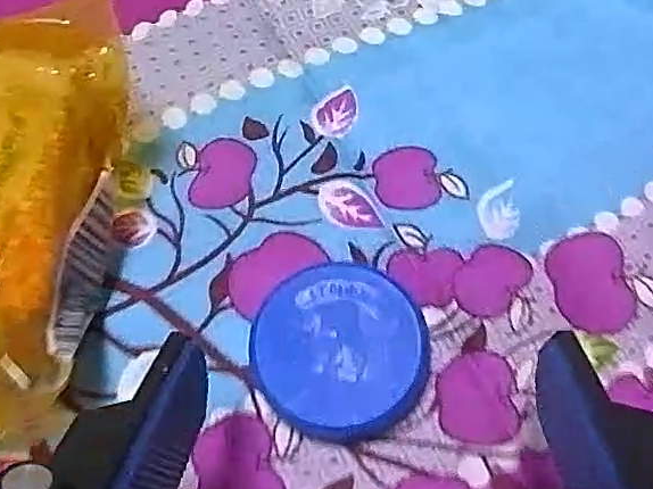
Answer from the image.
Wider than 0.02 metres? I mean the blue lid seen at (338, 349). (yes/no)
Yes
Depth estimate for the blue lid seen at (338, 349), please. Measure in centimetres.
14.7 centimetres
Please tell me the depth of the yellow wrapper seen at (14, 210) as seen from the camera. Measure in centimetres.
13.6 centimetres
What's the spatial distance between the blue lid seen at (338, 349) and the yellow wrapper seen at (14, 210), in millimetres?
77 millimetres
